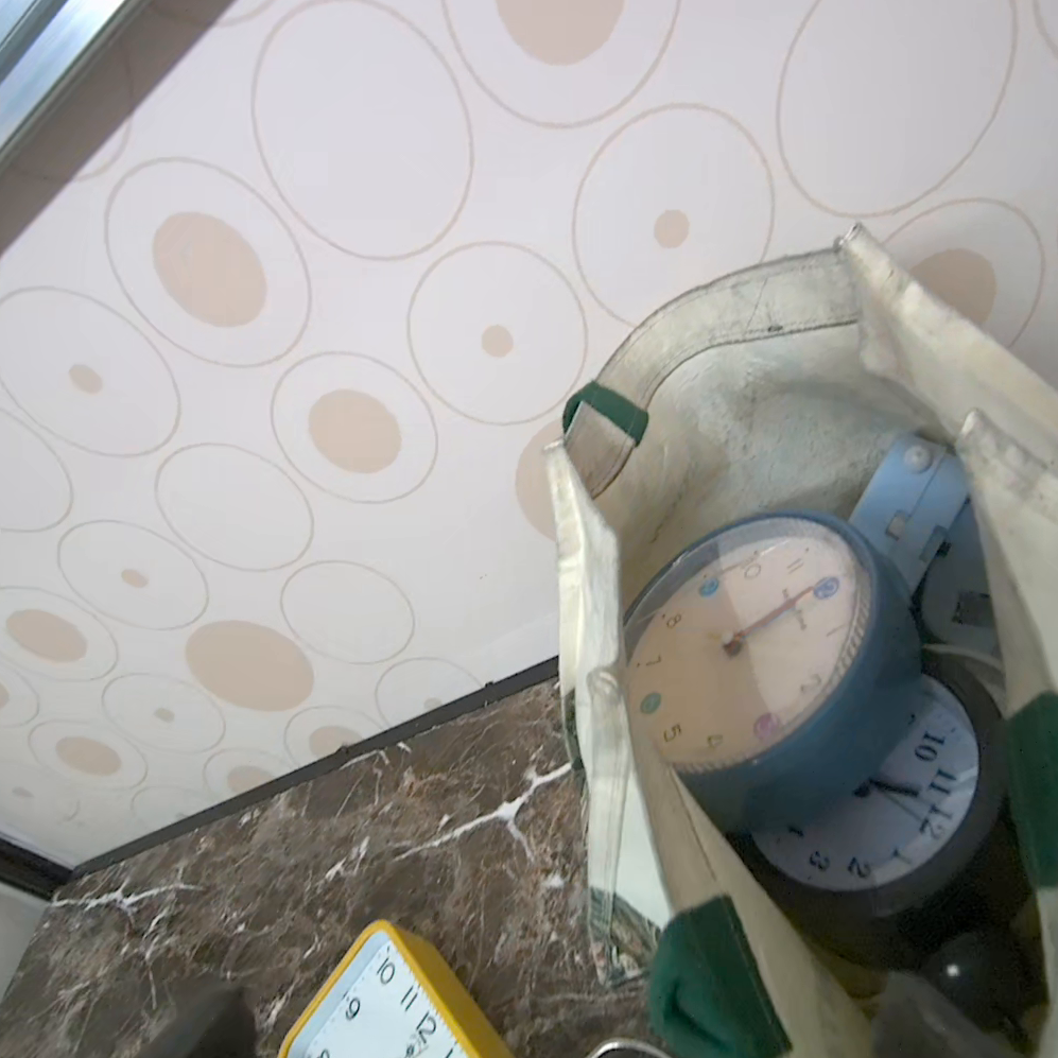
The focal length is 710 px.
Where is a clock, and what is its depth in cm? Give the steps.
Position in the image: (767, 629)
Edge pixels: (692, 545), (865, 777)
Size in the image = √((865 − 692)² + (777 − 545)²) = 289 px
True size ≈ 12.1 cm
Depth = focal length × true size ÷ size in the image = 710 × 12.1 ÷ 289 = 29.7 cm
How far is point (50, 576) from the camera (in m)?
0.536
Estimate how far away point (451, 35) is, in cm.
31.8
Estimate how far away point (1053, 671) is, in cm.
17.2
